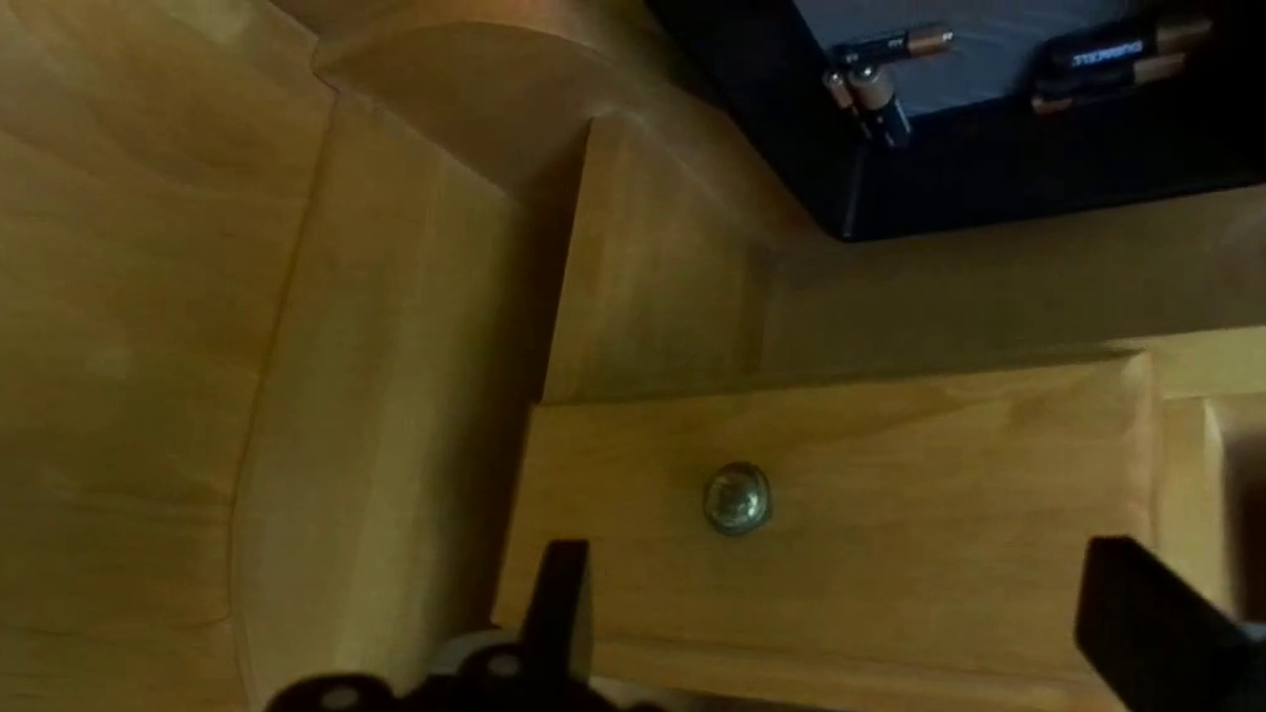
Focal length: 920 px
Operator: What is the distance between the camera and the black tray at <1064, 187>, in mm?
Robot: 350 mm
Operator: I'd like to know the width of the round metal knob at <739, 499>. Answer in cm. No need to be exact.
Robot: 2 cm
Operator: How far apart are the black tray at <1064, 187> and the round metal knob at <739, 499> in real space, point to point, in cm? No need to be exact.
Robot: 20 cm
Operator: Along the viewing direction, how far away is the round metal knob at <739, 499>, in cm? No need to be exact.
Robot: 26 cm
